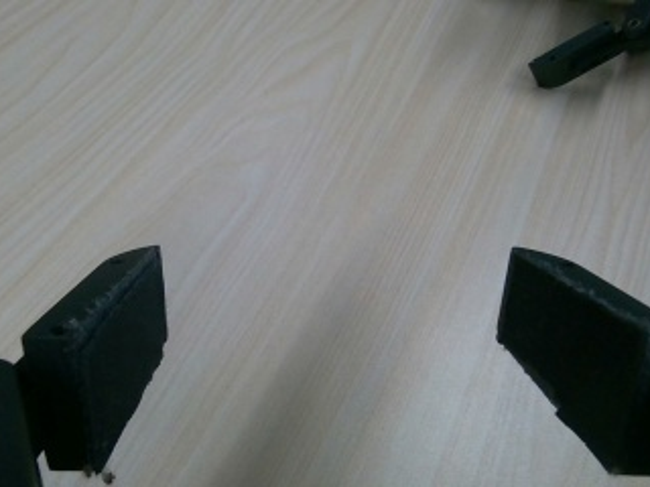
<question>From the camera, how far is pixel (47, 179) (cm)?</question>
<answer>Roughly 20.2 centimeters.</answer>
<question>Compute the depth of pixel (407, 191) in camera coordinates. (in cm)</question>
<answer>Approximately 22.4 centimeters.</answer>
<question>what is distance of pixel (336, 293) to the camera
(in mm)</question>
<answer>Roughly 194 millimeters.</answer>
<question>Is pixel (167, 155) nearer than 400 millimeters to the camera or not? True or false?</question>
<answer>true</answer>
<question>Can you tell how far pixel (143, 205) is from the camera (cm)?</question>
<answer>Approximately 20.1 centimeters.</answer>
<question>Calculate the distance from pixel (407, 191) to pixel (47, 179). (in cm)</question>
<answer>It's about 17.5 centimeters.</answer>
